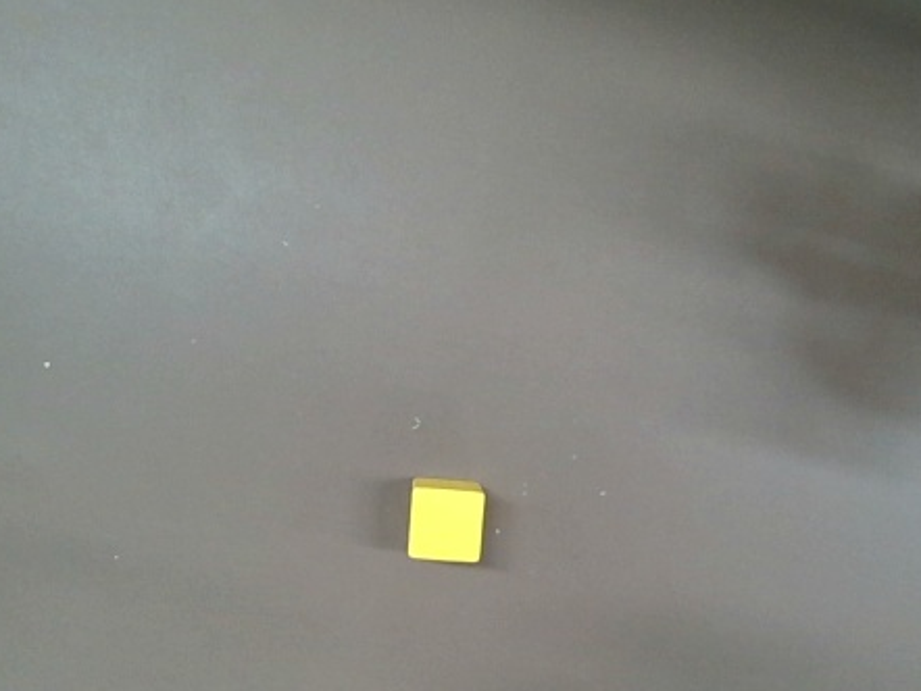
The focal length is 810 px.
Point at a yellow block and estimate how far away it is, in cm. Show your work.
Location: (446, 513)
Edge pixels: (443, 561), (449, 482)
Apparent span = √((449 − 443)² + (561 − 482)²) = 79 px
Actual span ≈ 5.4 cm
Distance from the camera = focal length × actual span / apparent span = 810 × 5.4 / 79 = 55.4 cm
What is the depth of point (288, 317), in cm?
57.2
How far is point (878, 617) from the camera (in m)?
0.624
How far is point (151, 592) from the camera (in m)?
0.595
